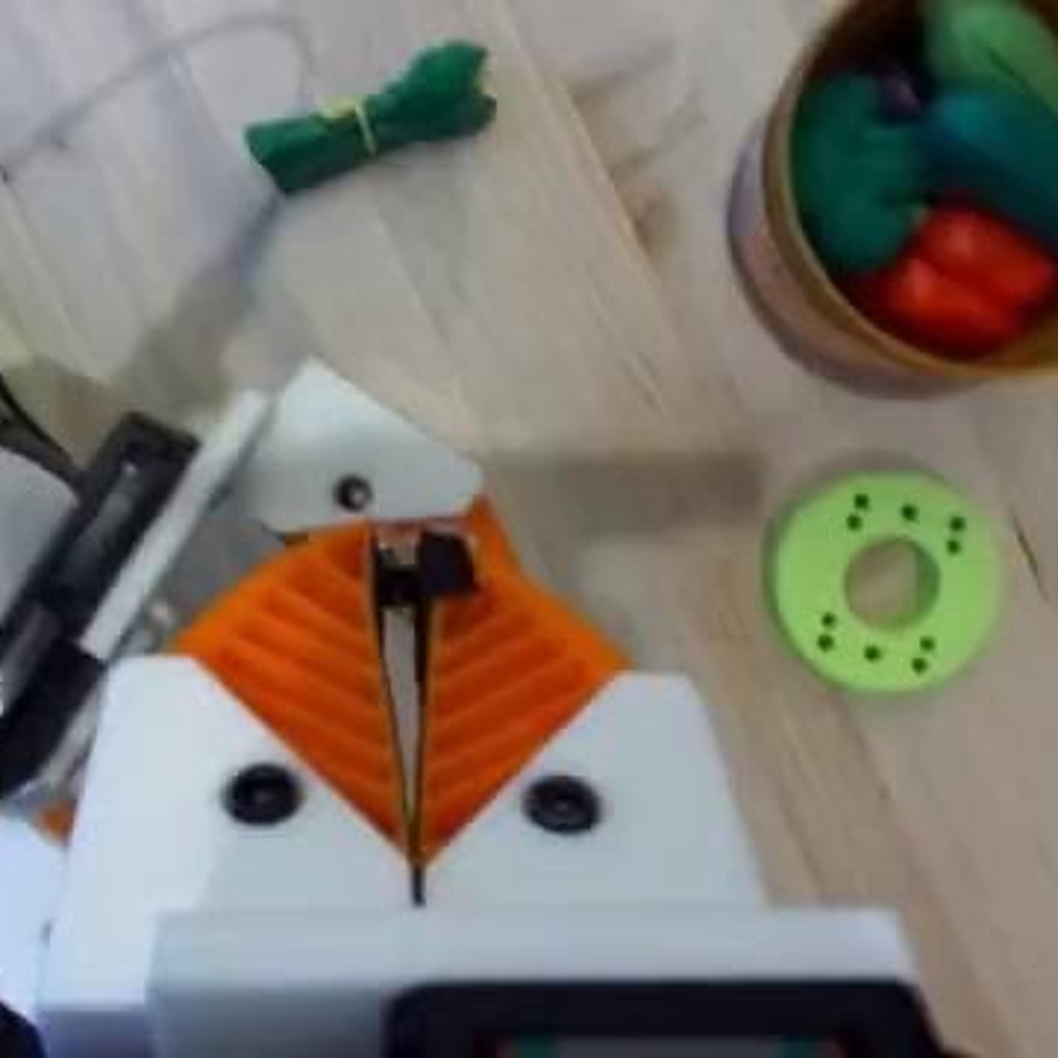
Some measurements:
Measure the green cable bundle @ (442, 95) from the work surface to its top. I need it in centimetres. ~2.8 cm
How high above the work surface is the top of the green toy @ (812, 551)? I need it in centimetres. ~2.0 cm
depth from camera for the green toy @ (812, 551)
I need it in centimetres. ~42.7 cm
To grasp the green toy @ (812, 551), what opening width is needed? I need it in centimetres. ~9.0 cm
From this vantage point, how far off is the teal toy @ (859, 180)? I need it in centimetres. ~36.9 cm
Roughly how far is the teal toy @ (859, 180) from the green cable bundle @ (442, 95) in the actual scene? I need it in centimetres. ~15.7 cm
